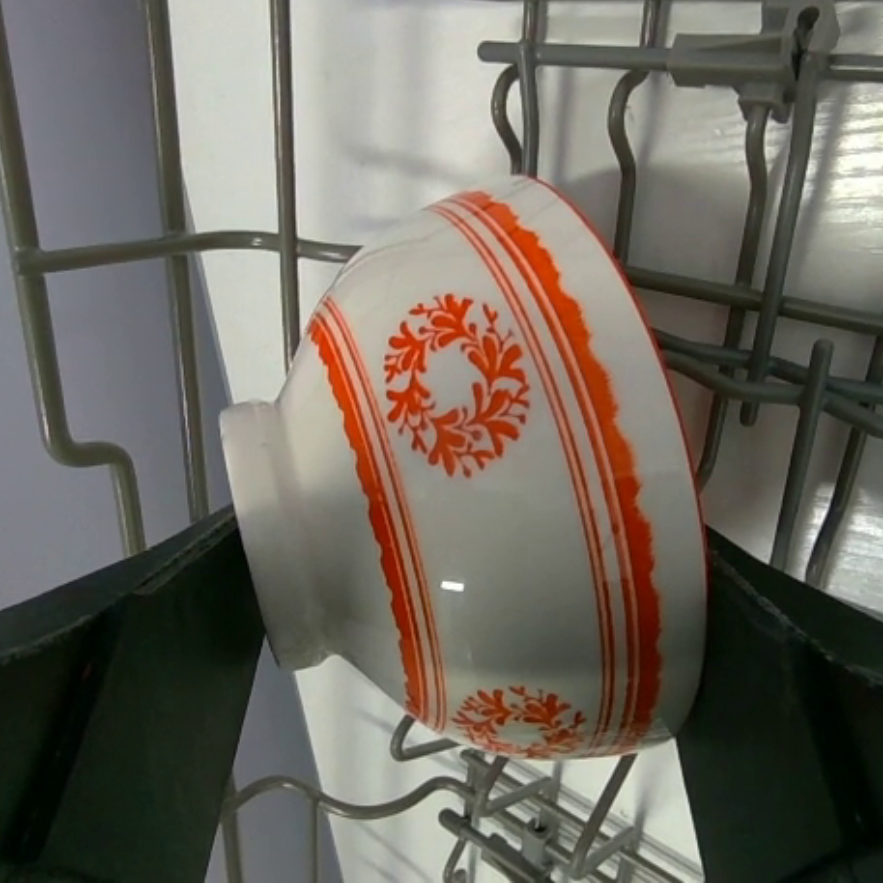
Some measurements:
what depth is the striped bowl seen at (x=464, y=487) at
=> 9.6 cm
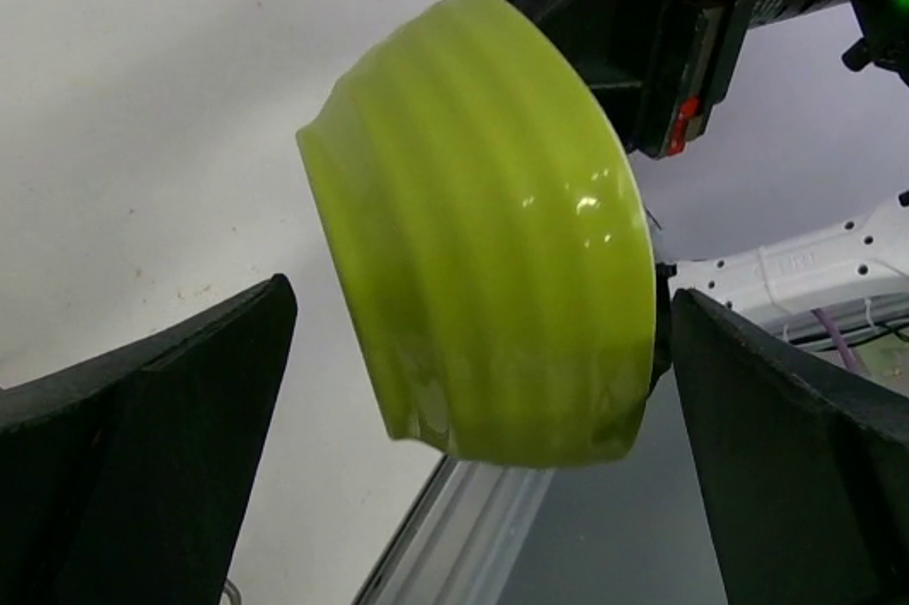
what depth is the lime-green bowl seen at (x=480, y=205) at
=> 11.3 cm
